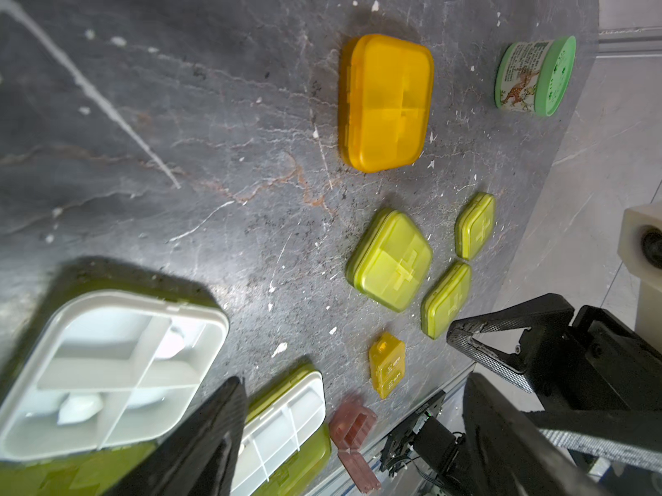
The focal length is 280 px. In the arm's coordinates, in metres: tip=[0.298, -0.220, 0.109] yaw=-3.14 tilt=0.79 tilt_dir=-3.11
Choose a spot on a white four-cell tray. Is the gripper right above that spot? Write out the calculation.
White four-cell tray: at (124, 350)
Going straight down, the gripper lands at: (235, 279)
Gap right in the image: about -0.052 m
Gap up in the image: about -0.003 m
Image right, in the arm's axes = (cos(yaw), sin(yaw)) = (cos(-3.14), sin(-3.14)) = (-1.000, -0.002)
Image up, in the arm's axes = (-sin(yaw), cos(yaw)) = (0.002, -1.000)
Move = gap right * image right + gap up * image up = -0.052 * (-1.000, -0.002) + (-0.003) * (0.002, -1.000) = (0.052, 0.003) m
Target = tip + move = (0.298, -0.220) + (0.052, 0.003) = (0.350, -0.217) m
Distance to move = sqrt(0.052^2 + 0.003^2) = 0.052 m
Lined up (within 0.02 m)? 0.052 >= 0.02, so no
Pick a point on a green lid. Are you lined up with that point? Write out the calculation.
Green lid: at (392, 257)
Going straight down, the gripper lands at: (235, 279)
Gap right in the image: about 0.114 m
Gap up in the image: about -0.023 m (measured in the arm's xy plane; from this camera angle, the point appears above the landing spot)
Image right, in the arm's axes = (cos(yaw), sin(yaw)) = (cos(-3.14), sin(-3.14)) = (-1.000, -0.002)
Image up, in the arm's axes = (-sin(yaw), cos(yaw)) = (0.002, -1.000)
Move = gap right * image right + gap up * image up = 0.114 * (-1.000, -0.002) + (-0.023) * (0.002, -1.000) = (-0.114, 0.023) m
Target = tip + move = (0.298, -0.220) + (-0.114, 0.023) = (0.184, -0.197) m
Distance to move = sqrt((-0.114)^2 + 0.023^2) = 0.116 m
Lined up (within 0.02 m)? 0.116 >= 0.02, so no
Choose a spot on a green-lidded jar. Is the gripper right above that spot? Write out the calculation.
Green-lidded jar: at (535, 69)
Going straight down, the gripper lands at: (235, 279)
Gap right in the image: about 0.291 m
Gap up in the image: about 0.107 m
Image right, in the arm's axes = (cos(yaw), sin(yaw)) = (cos(-3.14), sin(-3.14)) = (-1.000, -0.002)
Image up, in the arm's axes = (-sin(yaw), cos(yaw)) = (0.002, -1.000)
Move = gap right * image right + gap up * image up = 0.291 * (-1.000, -0.002) + 0.107 * (0.002, -1.000) = (-0.291, -0.108) m
Target = tip + move = (0.298, -0.220) + (-0.291, -0.108) = (0.007, -0.328) m
Distance to move = sqrt((-0.291)^2 + (-0.108)^2) = 0.310 m
Lined up (within 0.02 m)? 0.310 >= 0.02, so no
